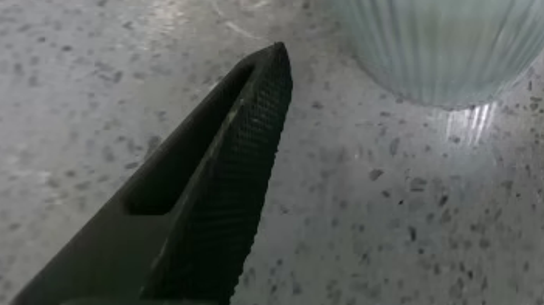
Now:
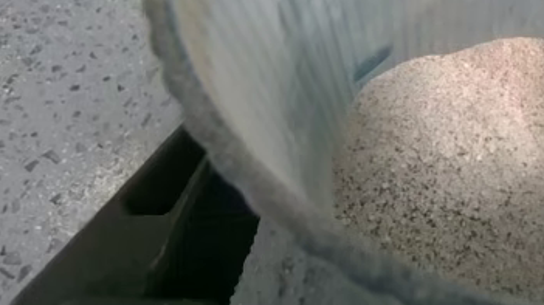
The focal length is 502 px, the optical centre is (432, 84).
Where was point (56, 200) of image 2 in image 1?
[128, 26]
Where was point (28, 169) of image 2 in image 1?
[101, 5]
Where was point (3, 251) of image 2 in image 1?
[98, 63]
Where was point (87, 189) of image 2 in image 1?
[150, 17]
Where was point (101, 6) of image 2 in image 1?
out of view
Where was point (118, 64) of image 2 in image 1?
out of view
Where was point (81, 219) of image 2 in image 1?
[150, 37]
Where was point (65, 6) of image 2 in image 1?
out of view
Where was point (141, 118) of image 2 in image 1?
out of view
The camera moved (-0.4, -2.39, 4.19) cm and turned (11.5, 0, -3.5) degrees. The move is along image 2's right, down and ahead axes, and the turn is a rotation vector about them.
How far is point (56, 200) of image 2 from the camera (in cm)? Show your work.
Match in image 1: (128, 26)
Lens distortion: small
Without the rotation = (128, 26) rotated by (-11.5, 0, 3.5) degrees = (131, 109)
Parallax in y = 109 - 200 = -91 px
Pixels from centre = 109 - 84 = 25 px
Depth = (focal length * move down - pixels from centre * move ahead) / parallax = (502 * (-2.39) - 25 * 4.19) / (-91) = (-1199.78 - 104.75) / (-91) = -1304.53 / (-91) = 14.3 cm
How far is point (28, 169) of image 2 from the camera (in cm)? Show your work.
Match in image 1: (101, 5)
Lens distortion: small
Without the rotation = (101, 5) rotated by (-11.5, 0, 3.5) degrees = (108, 87)
Parallax in y = 87 - 169 = -82 px
Pixels from centre = 87 - 84 = 3 px
Depth = (focal length * move down - pixels from centre * move ahead) / parallax = (502 * (-2.39) - 3 * 4.19) / (-82) = (-1199.78 - 12.57) / (-82) = -1212.35 / (-82) = 14.8 cm
